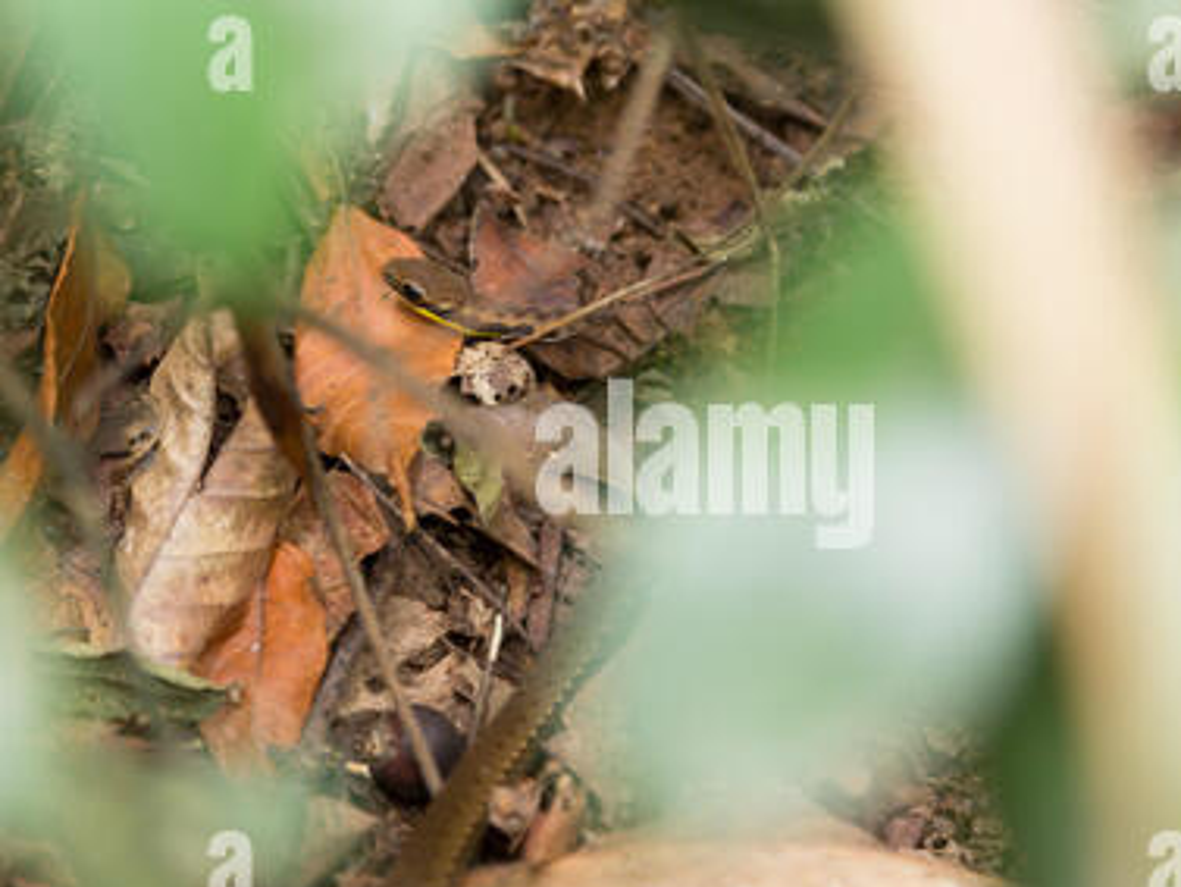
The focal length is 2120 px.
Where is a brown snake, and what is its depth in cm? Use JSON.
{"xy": [455, 299], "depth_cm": 58.8}
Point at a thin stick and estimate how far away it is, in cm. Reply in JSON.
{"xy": [368, 612], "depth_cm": 47.9}
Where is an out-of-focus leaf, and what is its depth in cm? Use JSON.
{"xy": [198, 506], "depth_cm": 52.0}
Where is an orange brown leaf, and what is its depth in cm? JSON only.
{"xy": [386, 327], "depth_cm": 56.7}
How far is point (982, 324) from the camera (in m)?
0.267
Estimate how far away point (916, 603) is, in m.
0.270
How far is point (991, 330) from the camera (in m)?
0.267
